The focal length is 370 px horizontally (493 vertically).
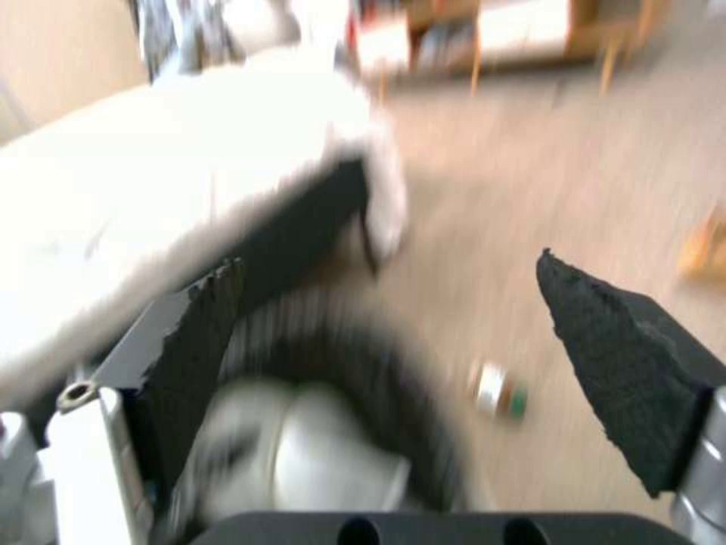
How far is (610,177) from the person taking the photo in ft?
4.07

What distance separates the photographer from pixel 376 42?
2.39 metres

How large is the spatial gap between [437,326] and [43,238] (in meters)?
0.84

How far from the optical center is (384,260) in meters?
1.24

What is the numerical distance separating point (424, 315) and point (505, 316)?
218 mm

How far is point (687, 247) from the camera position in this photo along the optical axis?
3.048 ft

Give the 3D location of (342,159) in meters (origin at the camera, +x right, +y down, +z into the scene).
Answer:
(-0.062, -0.220, 0.961)

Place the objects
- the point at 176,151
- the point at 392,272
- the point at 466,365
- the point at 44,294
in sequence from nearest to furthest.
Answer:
the point at 44,294
the point at 176,151
the point at 466,365
the point at 392,272

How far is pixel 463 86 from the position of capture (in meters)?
2.52

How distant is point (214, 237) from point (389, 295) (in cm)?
57.4

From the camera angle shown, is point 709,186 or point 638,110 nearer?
point 709,186

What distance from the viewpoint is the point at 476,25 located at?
6.495 feet

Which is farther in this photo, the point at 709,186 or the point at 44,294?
the point at 709,186

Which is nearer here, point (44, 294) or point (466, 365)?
point (44, 294)

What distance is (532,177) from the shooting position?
4.603 feet

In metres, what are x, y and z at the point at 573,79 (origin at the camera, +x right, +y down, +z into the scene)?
(1.110, -0.778, 1.978)

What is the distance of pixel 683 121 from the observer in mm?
1345

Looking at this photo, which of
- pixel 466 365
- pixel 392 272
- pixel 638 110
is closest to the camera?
pixel 466 365

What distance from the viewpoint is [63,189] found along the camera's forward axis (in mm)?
684

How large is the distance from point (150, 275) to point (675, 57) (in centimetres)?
230.1

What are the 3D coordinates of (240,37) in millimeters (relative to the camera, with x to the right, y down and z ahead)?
(-923, -1285, 2679)

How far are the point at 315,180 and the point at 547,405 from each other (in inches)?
25.22

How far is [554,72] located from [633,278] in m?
1.60
